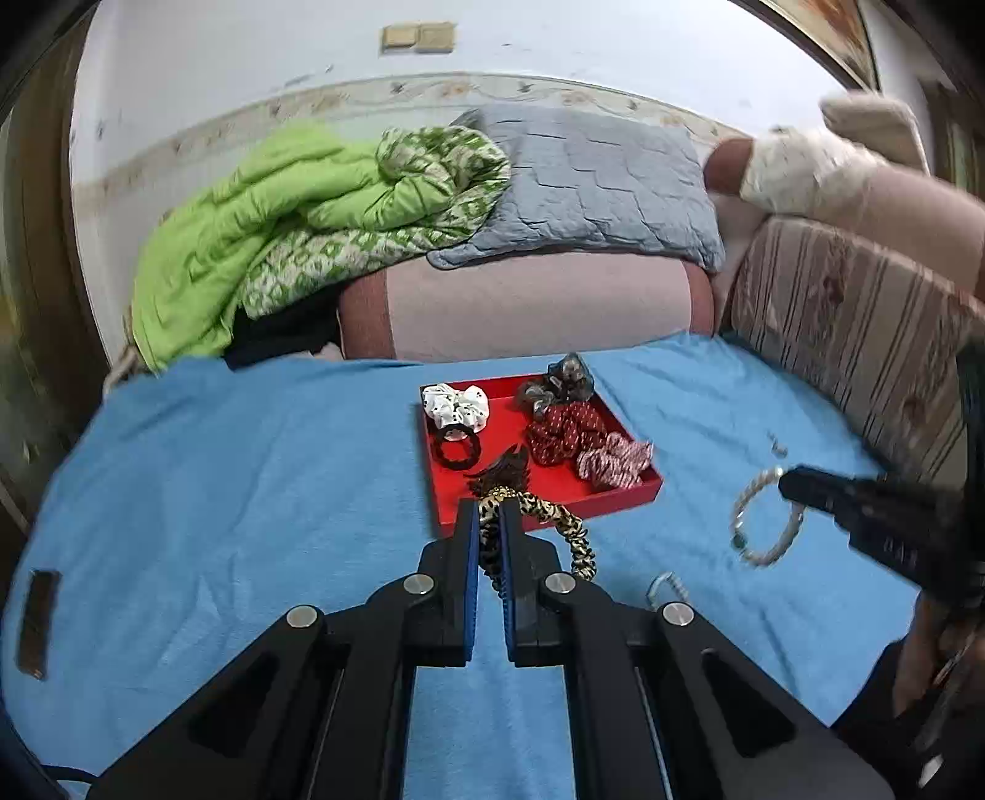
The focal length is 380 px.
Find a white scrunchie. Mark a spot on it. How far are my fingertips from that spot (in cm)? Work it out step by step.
Where the fingertips would meet: at (488, 510), depth ≈ 13.1 cm
White scrunchie: at (449, 407), depth ≈ 45.2 cm
Forward = object depth − fingertip depth = 45.2 − 13.1 = 32.1 cm
Right of the fingertips ≈ -4.7 cm
Down from the fingertips ≈ -4.0 cm
Total distance = √(forward² + right² + down²) = √(32.1² + (-4.7)² + (-4.0)²) = 32.7 cm
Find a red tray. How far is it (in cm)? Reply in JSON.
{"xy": [559, 484], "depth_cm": 40.5}
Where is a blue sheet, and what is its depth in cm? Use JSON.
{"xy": [217, 498], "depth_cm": 34.8}
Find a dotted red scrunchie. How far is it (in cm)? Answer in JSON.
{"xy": [569, 429], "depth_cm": 42.2}
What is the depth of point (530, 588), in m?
0.079
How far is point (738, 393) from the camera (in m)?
0.558
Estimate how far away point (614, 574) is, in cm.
31.0
